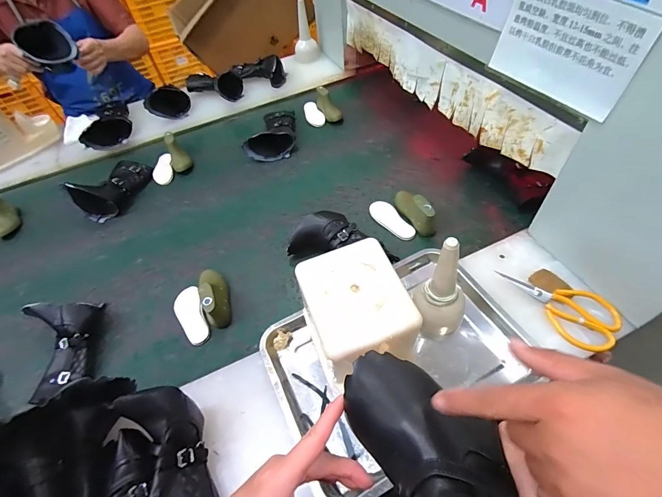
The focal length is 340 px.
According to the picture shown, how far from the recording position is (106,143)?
1.023m

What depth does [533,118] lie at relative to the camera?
0.597 m

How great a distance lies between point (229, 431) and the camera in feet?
1.699

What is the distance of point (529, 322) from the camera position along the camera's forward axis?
0.589m

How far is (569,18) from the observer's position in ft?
1.516

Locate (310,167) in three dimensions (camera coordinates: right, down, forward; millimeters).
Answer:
(-60, -238, 988)

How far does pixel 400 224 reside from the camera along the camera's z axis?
79.7 centimetres

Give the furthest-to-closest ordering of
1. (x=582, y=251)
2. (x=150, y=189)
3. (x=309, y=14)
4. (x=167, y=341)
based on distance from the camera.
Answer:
(x=309, y=14), (x=150, y=189), (x=167, y=341), (x=582, y=251)

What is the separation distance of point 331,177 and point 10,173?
0.944 meters

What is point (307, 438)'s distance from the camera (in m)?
0.262

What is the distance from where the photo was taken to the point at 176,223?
34.11 inches

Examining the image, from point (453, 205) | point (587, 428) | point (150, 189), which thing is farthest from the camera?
point (150, 189)

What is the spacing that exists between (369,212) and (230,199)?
15.04 inches

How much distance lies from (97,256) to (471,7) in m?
0.956

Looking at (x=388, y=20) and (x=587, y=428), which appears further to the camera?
(x=388, y=20)

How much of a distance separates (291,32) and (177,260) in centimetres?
122.8

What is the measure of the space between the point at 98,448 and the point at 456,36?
0.949 m

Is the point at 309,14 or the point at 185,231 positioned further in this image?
the point at 309,14

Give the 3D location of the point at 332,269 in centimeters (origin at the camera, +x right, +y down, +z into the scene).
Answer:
(0.1, 2.9, 46.6)

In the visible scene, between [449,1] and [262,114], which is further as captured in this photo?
[262,114]

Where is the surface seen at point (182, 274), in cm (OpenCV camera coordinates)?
(-33.3, 5.8, 75.8)

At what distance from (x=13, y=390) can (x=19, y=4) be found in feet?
4.127

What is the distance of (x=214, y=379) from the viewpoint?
570mm
